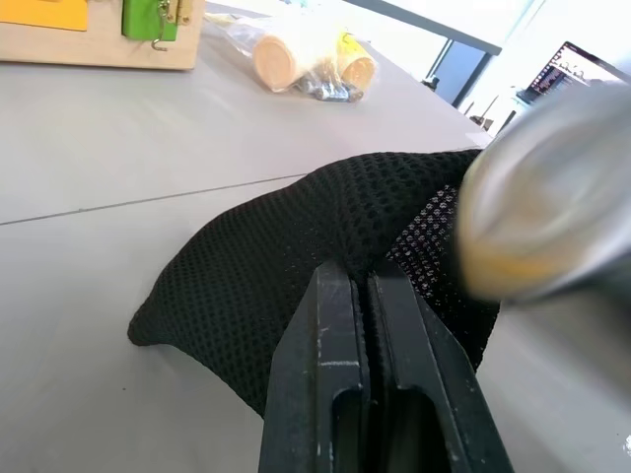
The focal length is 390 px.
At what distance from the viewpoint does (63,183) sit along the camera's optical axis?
0.684 ft

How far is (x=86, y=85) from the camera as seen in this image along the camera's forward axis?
0.905 ft

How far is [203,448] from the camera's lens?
0.15 metres

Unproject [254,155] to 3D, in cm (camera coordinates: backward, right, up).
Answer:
(-30.4, -4.7, 6.5)

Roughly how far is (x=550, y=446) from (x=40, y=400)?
266mm

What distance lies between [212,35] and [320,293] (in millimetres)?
456

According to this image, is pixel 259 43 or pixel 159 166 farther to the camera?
pixel 259 43

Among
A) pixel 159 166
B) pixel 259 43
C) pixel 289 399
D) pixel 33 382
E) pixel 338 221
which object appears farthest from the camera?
pixel 259 43

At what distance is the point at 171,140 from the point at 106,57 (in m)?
0.09

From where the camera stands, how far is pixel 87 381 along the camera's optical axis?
15.0 cm

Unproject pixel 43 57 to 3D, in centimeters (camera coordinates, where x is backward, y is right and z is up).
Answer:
(-26.3, -18.6, 12.4)

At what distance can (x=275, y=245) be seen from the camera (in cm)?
12.3

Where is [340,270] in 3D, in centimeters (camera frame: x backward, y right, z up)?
(-8.1, 0.5, -0.7)

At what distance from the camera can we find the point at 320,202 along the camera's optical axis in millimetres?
110

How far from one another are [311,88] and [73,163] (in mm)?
273

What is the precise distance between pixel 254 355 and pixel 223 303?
0.02 meters

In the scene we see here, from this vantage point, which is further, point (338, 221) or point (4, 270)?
point (4, 270)

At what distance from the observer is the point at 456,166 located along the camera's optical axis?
0.311ft

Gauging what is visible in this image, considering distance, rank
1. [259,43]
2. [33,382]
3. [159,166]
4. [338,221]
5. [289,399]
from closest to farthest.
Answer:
[289,399] < [338,221] < [33,382] < [159,166] < [259,43]

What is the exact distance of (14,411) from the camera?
133mm

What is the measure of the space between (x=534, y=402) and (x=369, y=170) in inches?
9.25

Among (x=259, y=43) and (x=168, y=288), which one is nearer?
(x=168, y=288)

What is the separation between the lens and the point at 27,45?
0.25m
